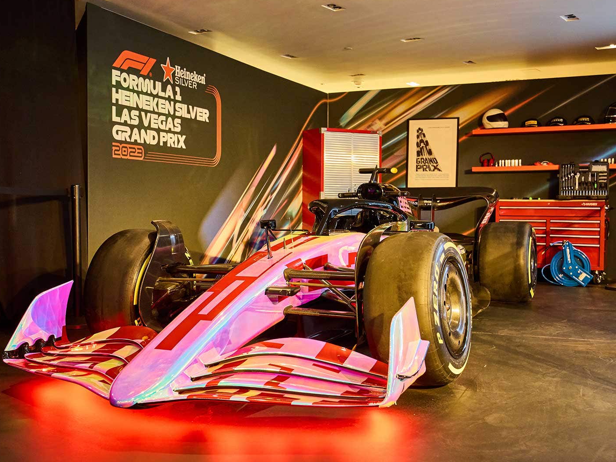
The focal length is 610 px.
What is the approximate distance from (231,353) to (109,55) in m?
4.18

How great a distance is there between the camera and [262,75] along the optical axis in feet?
27.9

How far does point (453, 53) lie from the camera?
8.00 metres

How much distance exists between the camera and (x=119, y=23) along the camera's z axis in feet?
19.4

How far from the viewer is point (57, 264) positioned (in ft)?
17.4

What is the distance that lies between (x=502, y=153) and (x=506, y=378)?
659cm

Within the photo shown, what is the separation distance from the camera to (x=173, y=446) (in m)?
2.20

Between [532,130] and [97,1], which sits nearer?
[97,1]

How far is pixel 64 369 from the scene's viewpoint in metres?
2.44

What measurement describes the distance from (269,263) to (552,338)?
231cm

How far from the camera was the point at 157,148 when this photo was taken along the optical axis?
6.39 m

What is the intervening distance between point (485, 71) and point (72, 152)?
635 cm

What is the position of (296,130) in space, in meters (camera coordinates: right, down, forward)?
(-0.18, -1.58, 9.50)

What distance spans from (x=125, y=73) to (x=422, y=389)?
4.45 metres

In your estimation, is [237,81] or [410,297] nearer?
[410,297]

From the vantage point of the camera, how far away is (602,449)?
7.31ft

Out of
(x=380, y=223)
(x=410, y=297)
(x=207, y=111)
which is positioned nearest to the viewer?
(x=410, y=297)

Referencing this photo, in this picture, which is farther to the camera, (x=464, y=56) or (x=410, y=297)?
(x=464, y=56)

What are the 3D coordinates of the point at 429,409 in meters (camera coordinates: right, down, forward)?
(0.53, 0.79, 2.68)

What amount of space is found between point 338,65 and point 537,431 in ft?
23.2

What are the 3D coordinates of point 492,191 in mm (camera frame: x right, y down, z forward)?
(1832, -395, 6081)

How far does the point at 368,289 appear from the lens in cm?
273

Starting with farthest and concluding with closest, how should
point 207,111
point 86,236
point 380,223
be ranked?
point 207,111
point 86,236
point 380,223
